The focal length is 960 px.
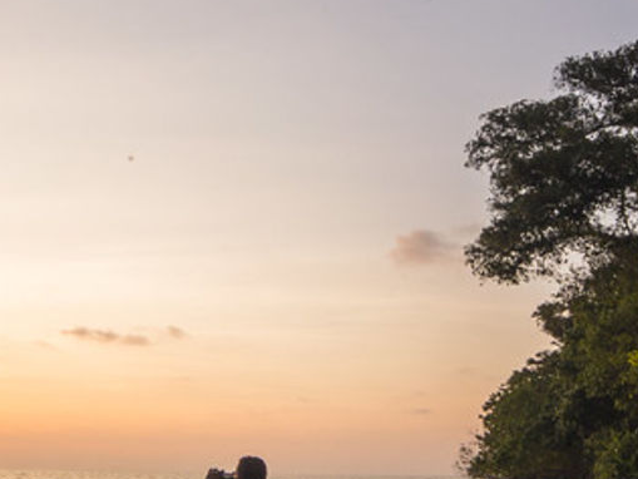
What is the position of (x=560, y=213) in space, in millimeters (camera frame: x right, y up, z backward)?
(6037, 613, -23700)

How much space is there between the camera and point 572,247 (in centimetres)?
2427

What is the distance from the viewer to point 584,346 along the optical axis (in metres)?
25.2

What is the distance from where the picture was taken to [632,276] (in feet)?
78.4

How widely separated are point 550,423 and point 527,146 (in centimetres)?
939

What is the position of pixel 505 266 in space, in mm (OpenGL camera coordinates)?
(4876, -721, -24727)

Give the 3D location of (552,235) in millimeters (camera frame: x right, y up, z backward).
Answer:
(5922, 87, -24102)

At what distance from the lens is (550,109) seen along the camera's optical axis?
2453 cm

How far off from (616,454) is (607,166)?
6.95m

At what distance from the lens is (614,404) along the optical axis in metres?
26.4

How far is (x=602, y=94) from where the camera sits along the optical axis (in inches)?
960

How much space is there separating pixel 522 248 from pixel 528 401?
26.8 feet

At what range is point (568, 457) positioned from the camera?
28.9 m

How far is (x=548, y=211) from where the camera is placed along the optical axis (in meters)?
23.7

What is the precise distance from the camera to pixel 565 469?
29.4 m
